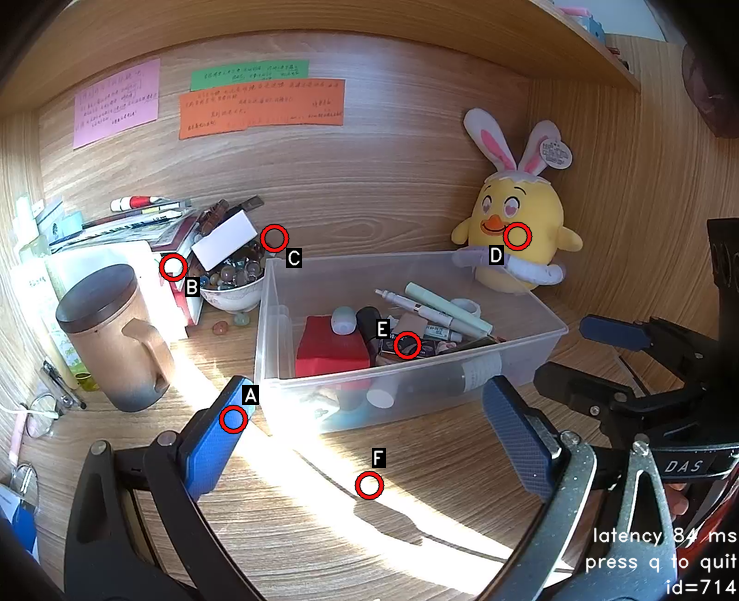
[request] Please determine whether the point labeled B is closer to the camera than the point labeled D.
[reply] yes
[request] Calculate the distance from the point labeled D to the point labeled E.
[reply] 21.3cm
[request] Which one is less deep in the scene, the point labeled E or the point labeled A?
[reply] the point labeled A
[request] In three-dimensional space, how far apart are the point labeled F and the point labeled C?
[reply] 31.7cm
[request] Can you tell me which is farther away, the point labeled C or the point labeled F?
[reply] the point labeled C
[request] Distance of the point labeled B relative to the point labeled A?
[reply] 22.2cm
